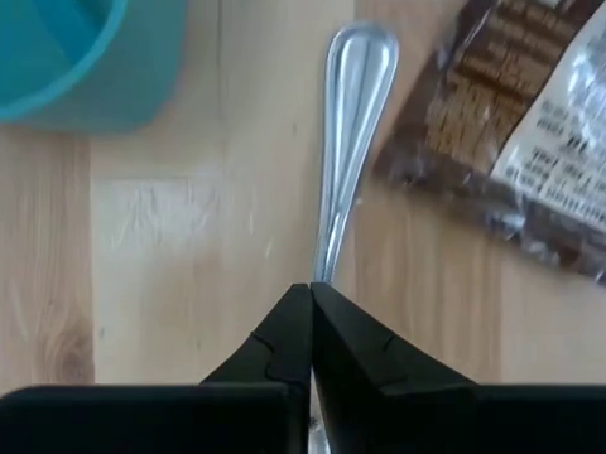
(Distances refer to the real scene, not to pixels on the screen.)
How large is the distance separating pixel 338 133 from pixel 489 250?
60 mm

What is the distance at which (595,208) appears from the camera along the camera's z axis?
0.428ft

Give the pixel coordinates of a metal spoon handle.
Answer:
(350, 120)

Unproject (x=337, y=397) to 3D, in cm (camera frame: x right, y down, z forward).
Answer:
(0.7, 3.3, 7.8)

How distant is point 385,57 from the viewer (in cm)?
13.1

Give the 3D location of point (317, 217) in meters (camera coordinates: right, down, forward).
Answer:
(0.004, -0.003, 0.132)

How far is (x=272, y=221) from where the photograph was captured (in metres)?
0.132

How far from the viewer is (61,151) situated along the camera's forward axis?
130mm

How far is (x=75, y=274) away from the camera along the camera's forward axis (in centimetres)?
13.1

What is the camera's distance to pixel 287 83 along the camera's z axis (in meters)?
0.131

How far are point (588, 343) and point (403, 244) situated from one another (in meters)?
0.067

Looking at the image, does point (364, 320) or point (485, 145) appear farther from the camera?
point (485, 145)

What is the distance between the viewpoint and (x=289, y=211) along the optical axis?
0.132m

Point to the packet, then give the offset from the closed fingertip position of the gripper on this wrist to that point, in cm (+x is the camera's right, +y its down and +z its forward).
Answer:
(538, 126), offset (6.9, -5.1, 1.9)

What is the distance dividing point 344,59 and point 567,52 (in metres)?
0.064

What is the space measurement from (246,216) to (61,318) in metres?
0.072

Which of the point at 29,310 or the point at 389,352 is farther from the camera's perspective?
the point at 29,310

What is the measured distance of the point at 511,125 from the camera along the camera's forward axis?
5.09 inches

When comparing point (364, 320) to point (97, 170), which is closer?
point (364, 320)
